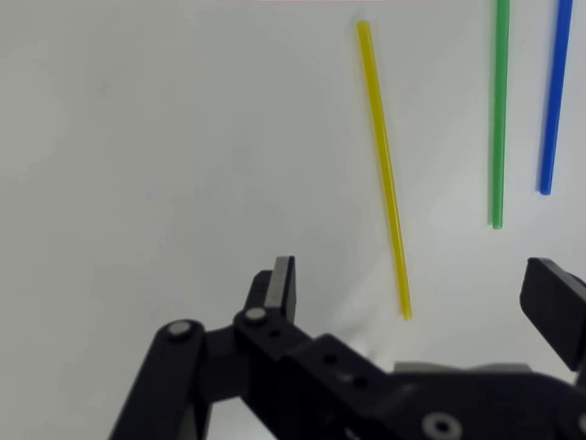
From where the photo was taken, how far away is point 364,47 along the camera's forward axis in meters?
0.271

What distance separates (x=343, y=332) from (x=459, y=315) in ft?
0.377

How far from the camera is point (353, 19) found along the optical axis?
0.263 metres

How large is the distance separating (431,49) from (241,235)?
7.42 inches

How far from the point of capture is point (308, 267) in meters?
0.340

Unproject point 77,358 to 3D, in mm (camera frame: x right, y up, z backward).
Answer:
(-170, -110, -347)

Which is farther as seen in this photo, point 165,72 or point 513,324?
point 513,324

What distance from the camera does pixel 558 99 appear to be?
0.303 meters

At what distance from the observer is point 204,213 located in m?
0.307

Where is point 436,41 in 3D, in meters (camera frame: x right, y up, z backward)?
(0.097, 0.120, -0.275)

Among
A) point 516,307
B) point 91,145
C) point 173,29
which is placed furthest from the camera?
point 516,307

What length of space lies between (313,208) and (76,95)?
0.554 ft

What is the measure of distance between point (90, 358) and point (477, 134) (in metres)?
0.352

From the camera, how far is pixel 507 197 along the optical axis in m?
0.338

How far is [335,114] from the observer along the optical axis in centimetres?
28.8

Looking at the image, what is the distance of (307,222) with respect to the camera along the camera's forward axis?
1.053ft

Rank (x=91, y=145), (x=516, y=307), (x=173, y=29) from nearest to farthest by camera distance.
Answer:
(x=173, y=29) < (x=91, y=145) < (x=516, y=307)

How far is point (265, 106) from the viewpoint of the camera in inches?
11.02

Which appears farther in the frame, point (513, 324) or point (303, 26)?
point (513, 324)

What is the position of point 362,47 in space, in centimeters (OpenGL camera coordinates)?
(4.6, 11.3, -27.1)

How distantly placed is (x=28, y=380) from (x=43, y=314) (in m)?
0.067

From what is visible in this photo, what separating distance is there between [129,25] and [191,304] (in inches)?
7.89
